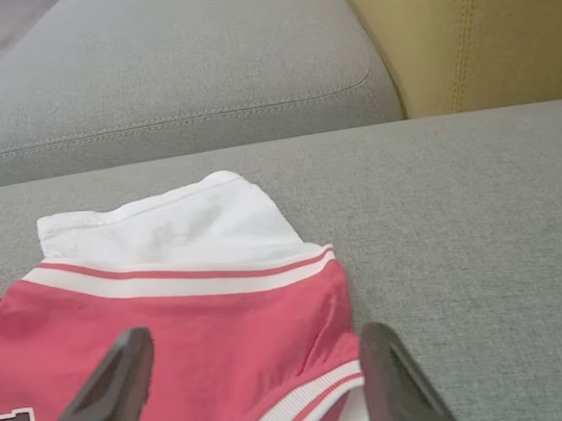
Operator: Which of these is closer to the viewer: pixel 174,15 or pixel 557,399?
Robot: Pixel 557,399.
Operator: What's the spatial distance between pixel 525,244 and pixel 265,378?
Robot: 14.3 centimetres.
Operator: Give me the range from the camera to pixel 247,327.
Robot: 21.4 centimetres.
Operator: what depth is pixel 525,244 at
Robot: 25.0 centimetres.
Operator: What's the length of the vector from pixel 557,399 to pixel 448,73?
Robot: 39.3 centimetres.
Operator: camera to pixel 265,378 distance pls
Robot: 19.0 centimetres.
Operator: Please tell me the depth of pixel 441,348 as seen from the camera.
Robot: 20.3 centimetres.
